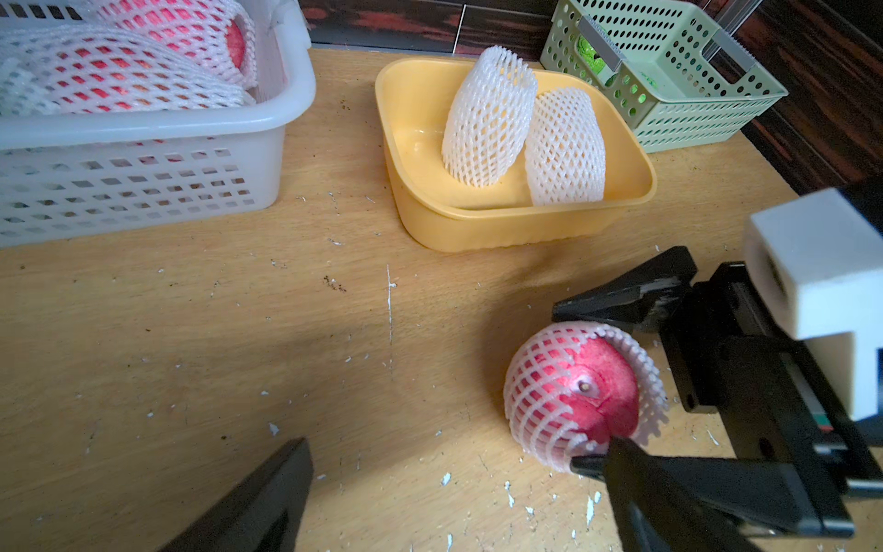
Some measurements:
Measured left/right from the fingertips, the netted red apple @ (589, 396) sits 7.0 cm right.
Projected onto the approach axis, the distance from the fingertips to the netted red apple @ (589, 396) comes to 5.3 cm.
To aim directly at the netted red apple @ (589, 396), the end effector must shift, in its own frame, down.
